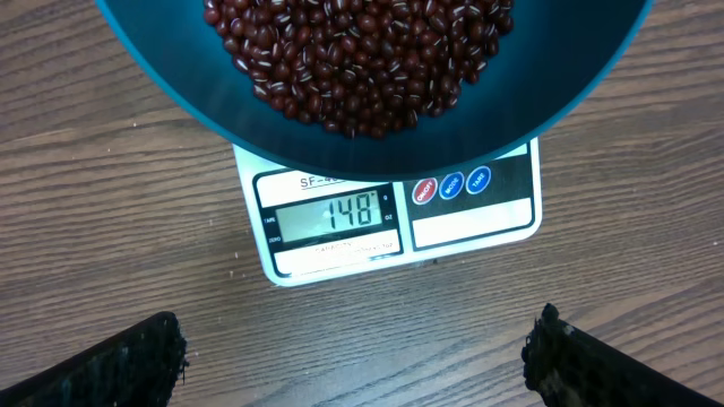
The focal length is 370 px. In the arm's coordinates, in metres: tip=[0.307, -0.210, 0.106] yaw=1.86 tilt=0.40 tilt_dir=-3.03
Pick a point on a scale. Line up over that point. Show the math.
Scale: at (341, 227)
Spot straight below the gripper: (346, 255)
Offset right in the image ≈ -0.003 m
Offset up in the image ≈ 0.015 m
Image right, in the arm's axes = (cos(yaw), sin(yaw)) = (cos(1.86), sin(1.86)) = (-0.285, 0.958)
Image up, in the arm's axes = (-sin(yaw), cos(yaw)) = (-0.958, -0.285)
Move = offset right × image right + offset up × image up = -0.003 × (-0.285, 0.958) + 0.015 × (-0.958, -0.285) = (-0.014, -0.007) m
Goal = tip + move = (0.307, -0.210) + (-0.014, -0.007) = (0.293, -0.217) m
Distance to move = √((-0.014)² + (-0.007)²) = 0.016 m
Lined up already (within 0.02 m)? 0.016 < 0.02, so yes
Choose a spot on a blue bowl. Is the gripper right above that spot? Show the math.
Blue bowl: at (563, 45)
Spot straight below the gripper: (346, 255)
Offset right in the image ≈ 0.072 m
Offset up in the image ≈ 0.087 m
Image right, in the arm's axes = (cos(yaw), sin(yaw)) = (cos(1.86), sin(1.86)) = (-0.285, 0.958)
Image up, in the arm's axes = (-sin(yaw), cos(yaw)) = (-0.958, -0.285)
Move = offset right × image right + offset up × image up = 0.072 × (-0.285, 0.958) + 0.087 × (-0.958, -0.285) = (-0.104, 0.044) m
Goal = tip + move = (0.307, -0.210) + (-0.104, 0.044) = (0.203, -0.166) m
Distance to move = √((-0.104)² + 0.044²) = 0.113 m
Lined up (within 0.02 m)? 0.113 ≥ 0.02, so no
